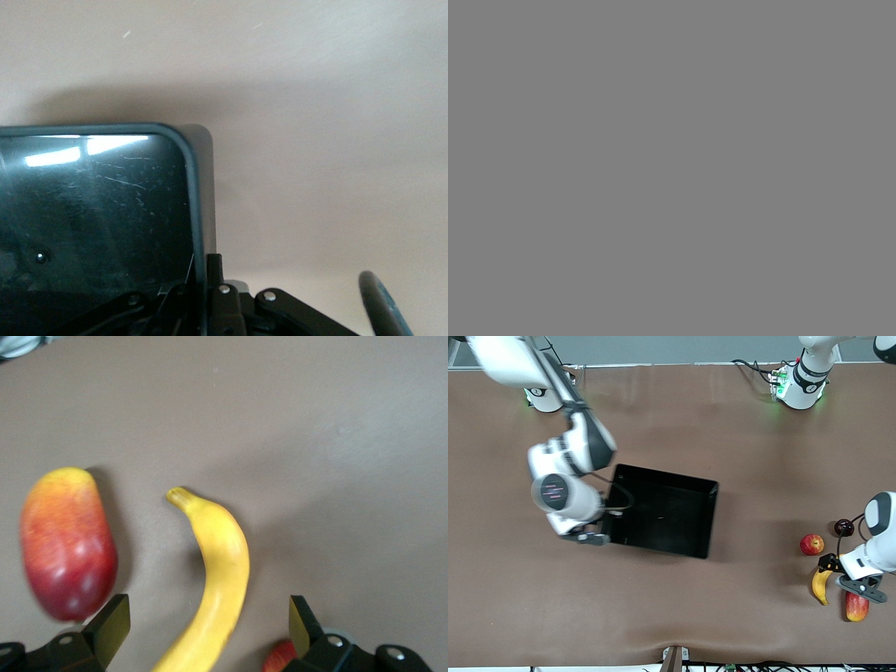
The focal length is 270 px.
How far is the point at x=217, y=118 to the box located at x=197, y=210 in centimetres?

20.1

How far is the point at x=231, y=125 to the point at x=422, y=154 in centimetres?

22.8

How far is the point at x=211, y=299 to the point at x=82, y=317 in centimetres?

4.9

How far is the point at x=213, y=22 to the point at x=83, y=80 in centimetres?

15.7

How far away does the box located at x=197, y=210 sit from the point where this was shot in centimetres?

12.4

